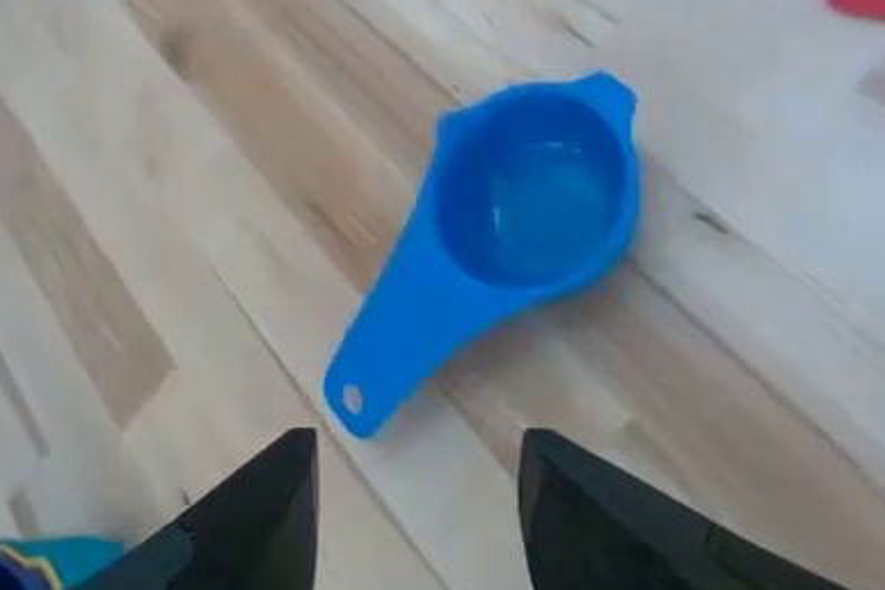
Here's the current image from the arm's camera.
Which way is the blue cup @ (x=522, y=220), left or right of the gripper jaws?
right
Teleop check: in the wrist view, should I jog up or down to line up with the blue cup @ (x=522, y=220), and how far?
0.5 centimeters up
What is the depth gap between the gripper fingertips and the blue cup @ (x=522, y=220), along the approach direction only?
15.6 centimeters
